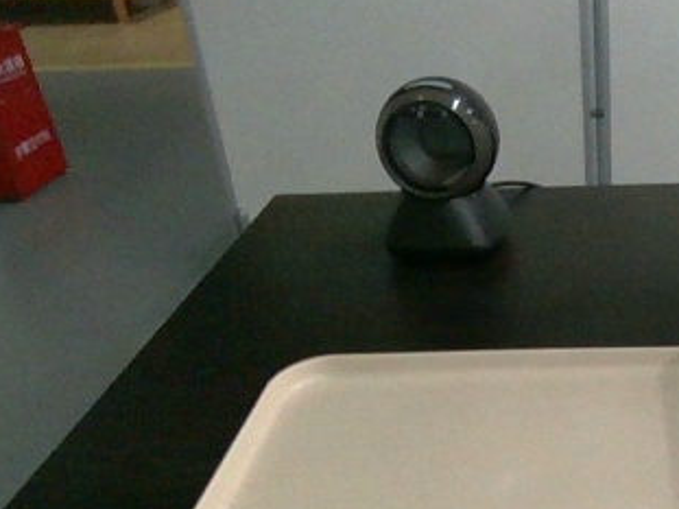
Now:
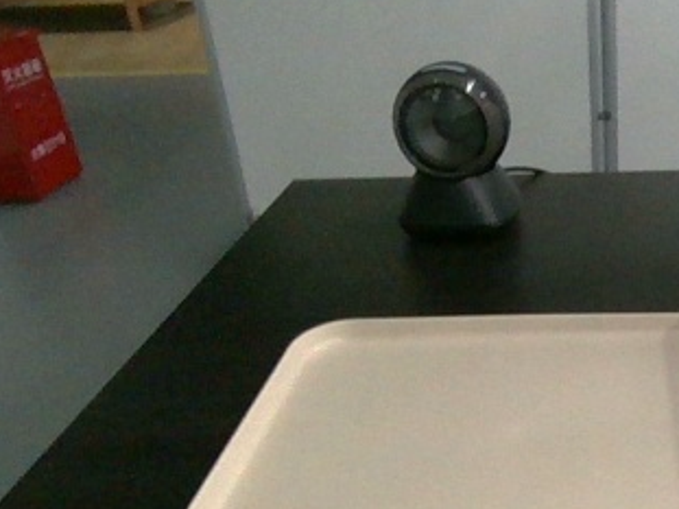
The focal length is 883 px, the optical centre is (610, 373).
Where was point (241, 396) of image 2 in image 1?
[216, 441]
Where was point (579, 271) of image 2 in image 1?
[572, 298]
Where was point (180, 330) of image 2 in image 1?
[153, 366]
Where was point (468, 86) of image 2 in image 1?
[454, 103]
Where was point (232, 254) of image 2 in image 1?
[210, 279]
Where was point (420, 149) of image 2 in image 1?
[405, 168]
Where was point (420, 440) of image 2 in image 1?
[404, 492]
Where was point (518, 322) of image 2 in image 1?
[508, 357]
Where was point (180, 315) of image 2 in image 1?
[154, 349]
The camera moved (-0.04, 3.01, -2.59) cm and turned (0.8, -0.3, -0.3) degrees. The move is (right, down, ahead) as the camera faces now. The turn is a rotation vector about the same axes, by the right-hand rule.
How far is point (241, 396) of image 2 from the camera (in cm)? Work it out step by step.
Same point in image 1: (216, 441)
Lens distortion: small
With the camera's turn undone = (216, 441) rotated by (-0.8, 0.3, 0.3) degrees = (221, 451)
Parallax in y = 451 − 396 = 55 px
Pixels from centre = 451 − 373 = 78 px
Depth = (focal length × move down − pixels from centre × move ahead) ÷ parallax = (883 × 3.01 − 78 × (-2.59)) ÷ 55 = (2657.83 − (-202.02)) ÷ 55 = 2859.85 ÷ 55 = 52.0 cm
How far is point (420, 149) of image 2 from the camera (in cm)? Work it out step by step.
Same point in image 1: (405, 168)
Lens distortion: small
With the camera's turn undone = (405, 168) rotated by (-0.8, 0.3, 0.3) degrees = (412, 180)
Parallax in y = 180 − 149 = 31 px
Pixels from centre = 180 − 373 = -193 px
Depth = (focal length × move down − pixels from centre × move ahead) ÷ parallax = (883 × 3.01 − (-193) × (-2.59)) ÷ 31 = (2657.83 − 499.87) ÷ 31 = 2157.96 ÷ 31 = 69.6 cm
